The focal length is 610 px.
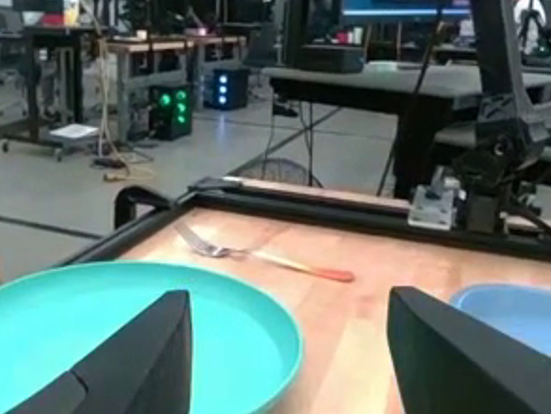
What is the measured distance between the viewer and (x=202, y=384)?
1.372 ft

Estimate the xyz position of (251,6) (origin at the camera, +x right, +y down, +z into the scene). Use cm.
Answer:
(-23.1, -180.5, 547.2)

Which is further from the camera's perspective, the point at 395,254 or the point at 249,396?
the point at 395,254

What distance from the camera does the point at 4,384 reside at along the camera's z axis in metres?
0.403

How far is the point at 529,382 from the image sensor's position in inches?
2.83

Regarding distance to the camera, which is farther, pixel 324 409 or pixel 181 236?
pixel 181 236

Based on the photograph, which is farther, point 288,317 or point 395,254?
point 395,254

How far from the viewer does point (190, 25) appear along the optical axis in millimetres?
5149

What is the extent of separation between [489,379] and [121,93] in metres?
4.955

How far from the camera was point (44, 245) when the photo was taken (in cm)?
294.9

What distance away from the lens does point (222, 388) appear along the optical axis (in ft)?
1.363

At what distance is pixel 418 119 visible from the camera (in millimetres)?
1198

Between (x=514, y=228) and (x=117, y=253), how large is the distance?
0.477 metres

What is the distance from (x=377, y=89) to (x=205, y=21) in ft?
14.005

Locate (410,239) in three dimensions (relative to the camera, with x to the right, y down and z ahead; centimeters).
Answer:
(16.1, 3.9, 74.8)

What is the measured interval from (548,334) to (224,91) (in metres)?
5.317

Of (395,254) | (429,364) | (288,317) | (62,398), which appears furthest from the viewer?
(395,254)

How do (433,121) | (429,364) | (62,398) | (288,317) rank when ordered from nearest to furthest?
(62,398) → (429,364) → (288,317) → (433,121)

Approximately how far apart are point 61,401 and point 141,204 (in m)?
0.712

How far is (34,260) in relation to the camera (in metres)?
2.768

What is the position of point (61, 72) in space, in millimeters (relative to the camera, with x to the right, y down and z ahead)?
(-1808, -1132, 4985)

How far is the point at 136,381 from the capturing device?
0.070 meters
